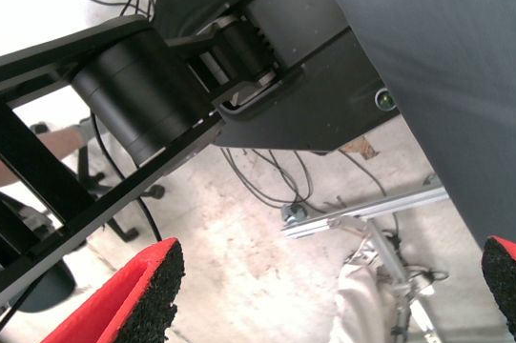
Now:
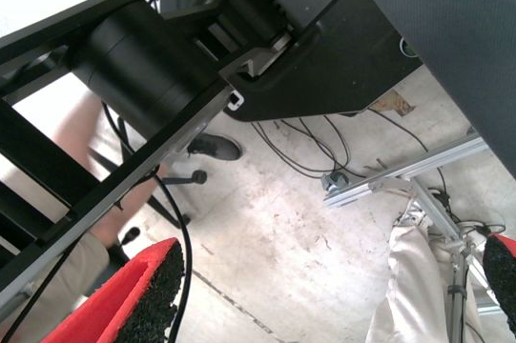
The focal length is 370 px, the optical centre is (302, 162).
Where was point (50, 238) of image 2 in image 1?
[40, 252]
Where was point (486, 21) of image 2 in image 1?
[477, 131]
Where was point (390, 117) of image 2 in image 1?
[355, 159]
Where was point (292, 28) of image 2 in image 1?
[277, 65]
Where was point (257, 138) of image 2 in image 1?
[222, 161]
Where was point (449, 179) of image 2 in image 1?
[402, 224]
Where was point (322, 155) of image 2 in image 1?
[285, 186]
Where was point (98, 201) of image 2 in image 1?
[91, 220]
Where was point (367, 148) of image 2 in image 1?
[329, 185]
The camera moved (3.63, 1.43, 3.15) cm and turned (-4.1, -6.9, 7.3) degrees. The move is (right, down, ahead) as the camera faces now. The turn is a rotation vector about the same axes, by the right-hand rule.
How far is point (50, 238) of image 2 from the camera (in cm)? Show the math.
Match in image 1: (40, 252)
Lens distortion: small
With the camera's turn undone = (40, 252) rotated by (4.1, 6.9, -7.3) degrees = (116, 246)
Disparity in x = 116 − 50 = 66 px
Pixels from centre = 116 − 302 = -186 px
Depth = (focal length × move right − pixels from centre × move ahead) ÷ disparity = (370 × 3.63 − (-186) × 3.15) ÷ 66 = (1343.1 − (-585.9)) ÷ 66 = 1929 ÷ 66 = 29.2 cm
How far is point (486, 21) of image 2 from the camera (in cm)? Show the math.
Match in image 1: (477, 131)
Lens distortion: small
With the camera's turn undone = (477, 131) rotated by (4.1, 6.9, -7.3) degrees = (530, 74)
Disparity in y = 74 − 21 = 53 px
Pixels from centre = 74 − 162 = -88 px
Depth = (focal length × move down − pixels from centre × move ahead) ÷ disparity = (370 × 1.43 − (-88) × 3.15) ÷ 53 = (529.1 − (-277.2)) ÷ 53 = 806.3 ÷ 53 = 15.2 cm
